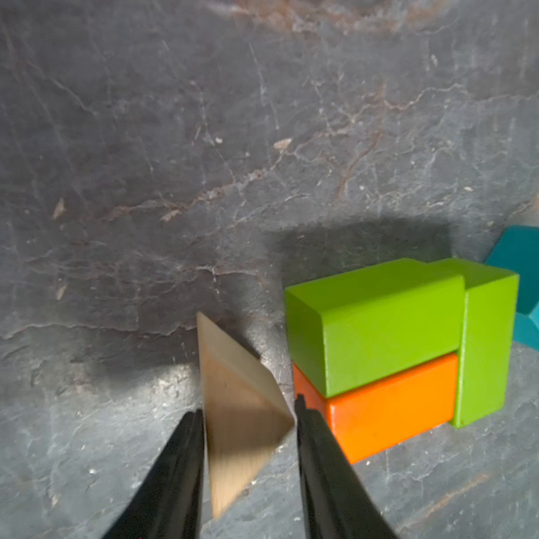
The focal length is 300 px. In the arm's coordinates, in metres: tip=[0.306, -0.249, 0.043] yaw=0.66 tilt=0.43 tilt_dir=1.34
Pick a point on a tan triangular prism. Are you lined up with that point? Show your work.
Tan triangular prism: pixel (249, 418)
Going straight down, the gripper lands at: (246, 432)
Offset right in the image ≈ 0.001 m
Offset up in the image ≈ 0.004 m
Image right, in the arm's axes = (cos(yaw), sin(yaw)) = (cos(0.66), sin(0.66)) = (0.790, 0.613)
Image up, in the arm's axes = (-sin(yaw), cos(yaw)) = (-0.613, 0.790)
Move = offset right × image right + offset up × image up = 0.001 × (0.790, 0.613) + 0.004 × (-0.613, 0.790) = (-0.002, 0.004) m
New position = tip + move = (0.306, -0.249) + (-0.002, 0.004) = (0.304, -0.245) m
Length of the move = √((-0.002)² + 0.004²) = 0.004 m
Lined up (within 0.02 m)? 0.004 < 0.02, so yes
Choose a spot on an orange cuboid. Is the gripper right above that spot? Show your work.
Orange cuboid: pixel (375, 416)
Going straight down, the gripper lands at: (246, 432)
Offset right in the image ≈ 0.051 m
Offset up in the image ≈ -0.006 m (measured parallel to the ground, though from here the point appears above the landing spot)
Image right, in the arm's axes = (cos(yaw), sin(yaw)) = (cos(0.66), sin(0.66)) = (0.790, 0.613)
Image up, in the arm's axes = (-sin(yaw), cos(yaw)) = (-0.613, 0.790)
Move = offset right × image right + offset up × image up = 0.051 × (0.790, 0.613) + (-0.006) × (-0.613, 0.790) = (0.044, 0.027) m
New position = tip + move = (0.306, -0.249) + (0.044, 0.027) = (0.350, -0.222) m
Length of the move = √(0.044² + 0.027²) = 0.052 m
Lined up (within 0.02 m)? 0.052 ≥ 0.02, so no
